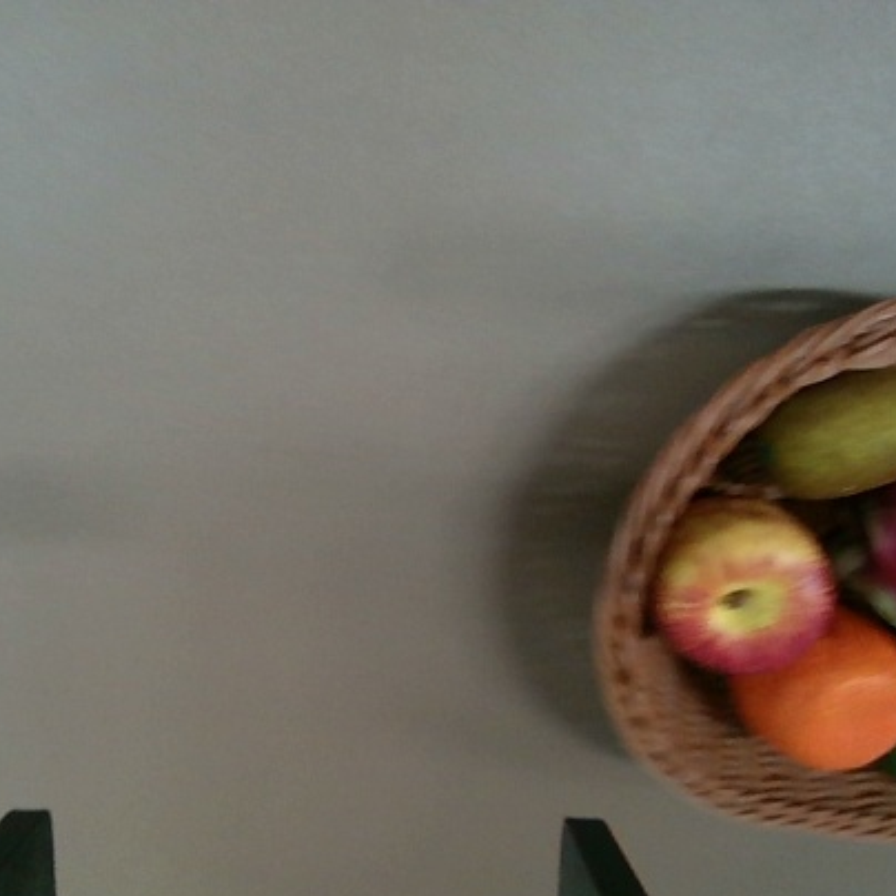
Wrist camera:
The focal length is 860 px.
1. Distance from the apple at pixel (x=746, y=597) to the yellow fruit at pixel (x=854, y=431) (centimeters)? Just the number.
7.4
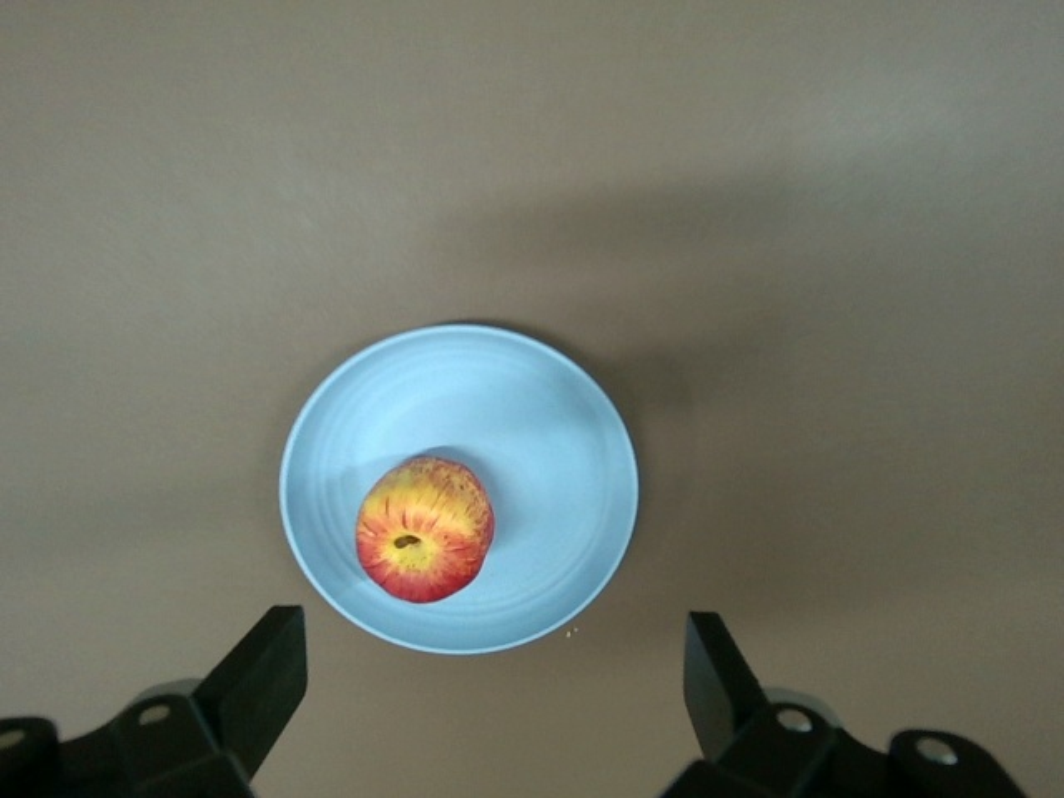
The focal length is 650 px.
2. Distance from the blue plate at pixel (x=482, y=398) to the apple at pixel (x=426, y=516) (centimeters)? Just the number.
7.7
